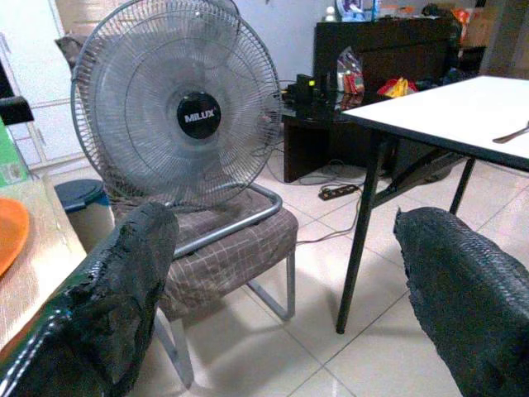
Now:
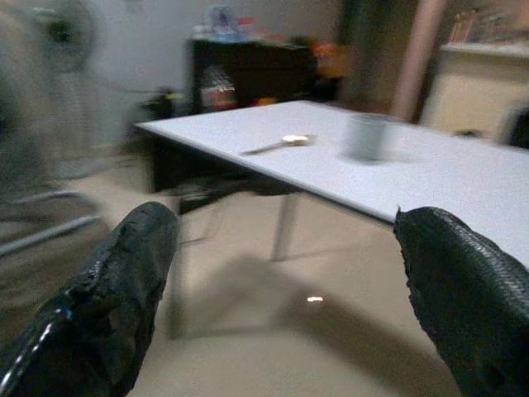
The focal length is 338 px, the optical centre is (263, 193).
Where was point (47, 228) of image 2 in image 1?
[241, 219]
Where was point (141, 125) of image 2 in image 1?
[349, 115]
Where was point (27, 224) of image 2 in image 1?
[222, 214]
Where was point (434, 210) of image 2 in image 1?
on the gripper
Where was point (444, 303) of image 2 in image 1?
on the gripper
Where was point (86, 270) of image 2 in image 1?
on the gripper
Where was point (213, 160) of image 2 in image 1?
[459, 149]
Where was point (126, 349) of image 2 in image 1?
on the gripper
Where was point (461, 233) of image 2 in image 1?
on the gripper
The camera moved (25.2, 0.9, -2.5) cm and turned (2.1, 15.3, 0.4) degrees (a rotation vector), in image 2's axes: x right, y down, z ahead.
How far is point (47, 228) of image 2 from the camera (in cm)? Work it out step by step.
In image 1: (241, 219)
Lens distortion: small
Without the rotation = (241, 219) rotated by (-2.1, -15.3, -0.4) degrees = (146, 234)
Parallax in x = 146 − 47 = 99 px
Pixels from centre = 146 − 263 = -117 px
Depth = (focal length × move right − pixels from centre × move ahead) ÷ parallax = (338 × 25.2 − (-117) × (-2.5)) ÷ 99 = (8517.6 − 292.5) ÷ 99 = 8225.1 ÷ 99 = 83.1 cm
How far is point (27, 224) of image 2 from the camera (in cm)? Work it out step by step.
In image 1: (222, 214)
Lens distortion: small
Without the rotation = (222, 214) rotated by (-2.1, -15.3, -0.4) degrees = (125, 229)
Parallax in x = 125 − 27 = 98 px
Pixels from centre = 125 − 263 = -138 px
Depth = (focal length × move right − pixels from centre × move ahead) ÷ parallax = (338 × 25.2 − (-138) × (-2.5)) ÷ 98 = (8517.6 − 345) ÷ 98 = 8172.6 ÷ 98 = 83.4 cm
